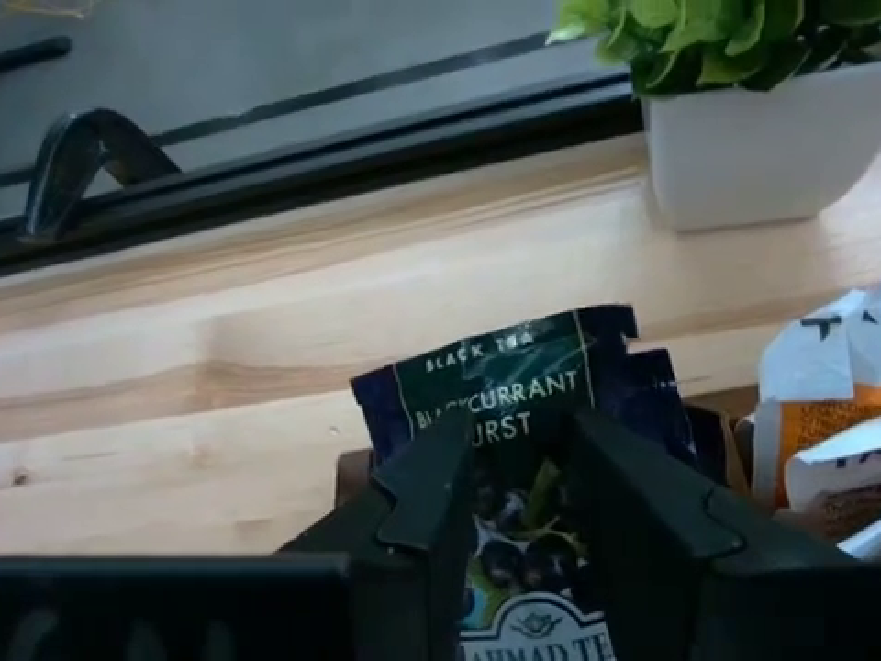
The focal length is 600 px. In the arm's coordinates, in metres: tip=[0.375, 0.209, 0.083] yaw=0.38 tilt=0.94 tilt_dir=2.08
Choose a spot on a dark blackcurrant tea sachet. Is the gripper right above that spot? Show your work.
Dark blackcurrant tea sachet: at (509, 397)
Spot straight below the gripper: (531, 440)
Error right in the image ~ -0.003 m
Error up in the image ~ 0.004 m
Image right, in the arm's axes = (cos(yaw), sin(yaw)) = (cos(0.38), sin(0.38)) = (0.929, 0.371)
Image up, in the arm's axes = (-sin(yaw), cos(yaw)) = (-0.371, 0.929)
Move = error right * image right + error up * image up = -0.003 * (0.929, 0.371) + 0.004 * (-0.371, 0.929) = (-0.004, 0.003) m
Goal = tip + move = (0.375, 0.209) + (-0.004, 0.003) = (0.371, 0.212) m
Length of the move = sqrt((-0.004)**2 + 0.003**2) = 0.005 m
Lined up (within 0.02 m)? 0.005 < 0.02, so yes
